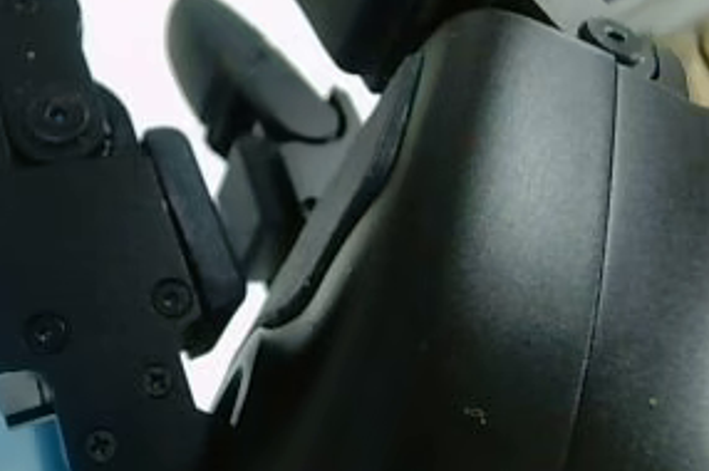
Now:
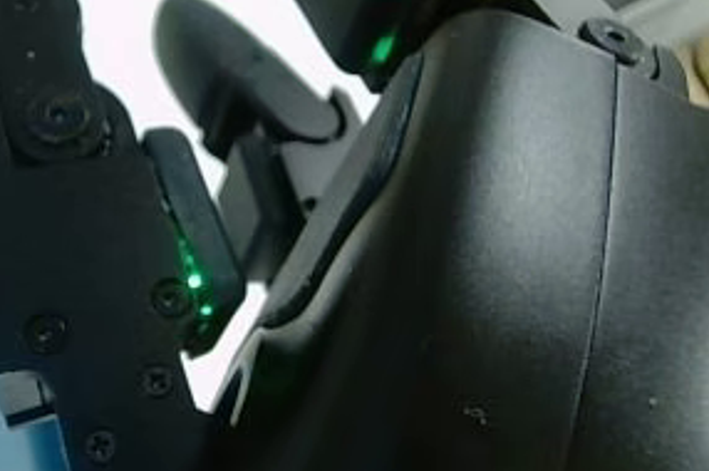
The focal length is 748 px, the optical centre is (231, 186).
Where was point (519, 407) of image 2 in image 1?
on the gripper
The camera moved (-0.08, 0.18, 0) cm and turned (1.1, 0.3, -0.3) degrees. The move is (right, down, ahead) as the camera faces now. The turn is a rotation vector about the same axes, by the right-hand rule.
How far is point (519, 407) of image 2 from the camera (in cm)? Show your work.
Match in image 1: it moves with the camera, so can't triangulate
Estimated depth ≈ 5.8 cm
